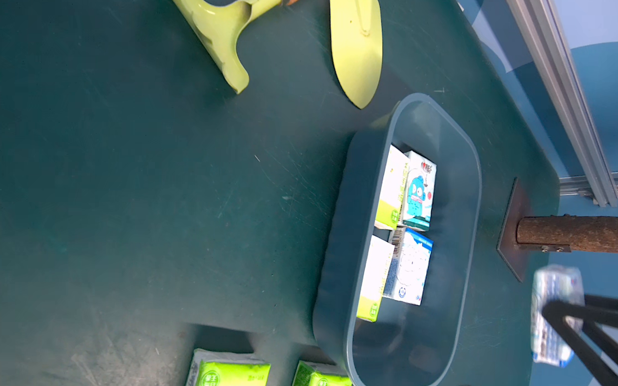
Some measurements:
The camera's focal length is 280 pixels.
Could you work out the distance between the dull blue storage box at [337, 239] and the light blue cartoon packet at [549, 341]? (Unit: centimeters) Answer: about 18.6 cm
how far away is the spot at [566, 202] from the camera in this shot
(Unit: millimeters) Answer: about 684 mm
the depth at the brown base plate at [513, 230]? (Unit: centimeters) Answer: about 50.1 cm
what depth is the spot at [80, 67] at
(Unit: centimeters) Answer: about 16.6 cm
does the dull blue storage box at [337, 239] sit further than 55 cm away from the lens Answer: no
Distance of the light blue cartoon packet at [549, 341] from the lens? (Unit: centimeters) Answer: about 20.8 cm
